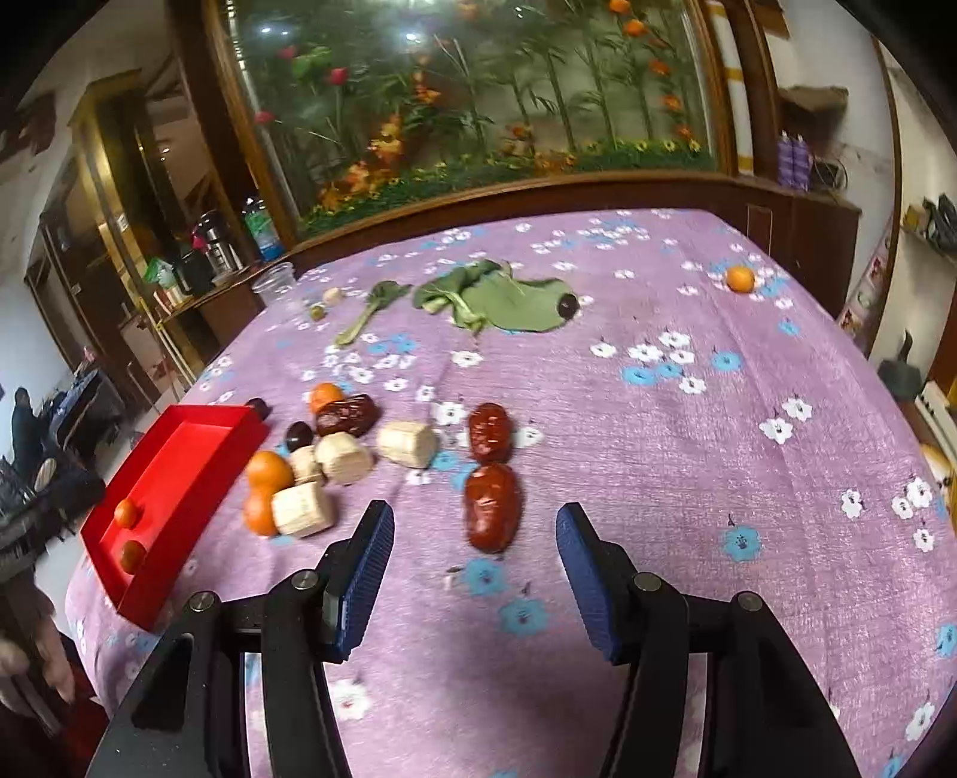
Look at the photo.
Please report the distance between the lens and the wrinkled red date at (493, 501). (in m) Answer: 0.181
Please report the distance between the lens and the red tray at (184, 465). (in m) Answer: 0.322
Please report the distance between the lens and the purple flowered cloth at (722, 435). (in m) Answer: 0.196
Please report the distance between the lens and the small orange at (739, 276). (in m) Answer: 0.294
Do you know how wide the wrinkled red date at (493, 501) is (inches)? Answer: 1.1
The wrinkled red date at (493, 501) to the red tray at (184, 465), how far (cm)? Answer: 36.9
